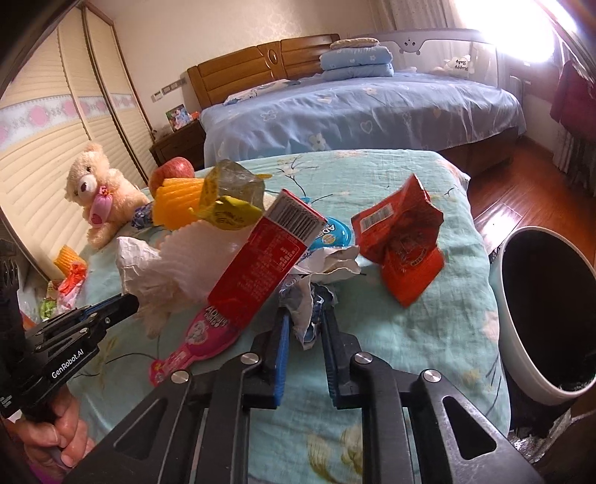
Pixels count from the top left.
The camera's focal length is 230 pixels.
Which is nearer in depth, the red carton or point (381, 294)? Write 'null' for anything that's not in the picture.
red carton
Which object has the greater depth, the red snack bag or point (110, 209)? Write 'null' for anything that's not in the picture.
point (110, 209)
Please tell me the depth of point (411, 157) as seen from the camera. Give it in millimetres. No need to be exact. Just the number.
274
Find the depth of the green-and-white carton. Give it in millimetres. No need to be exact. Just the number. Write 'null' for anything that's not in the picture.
null
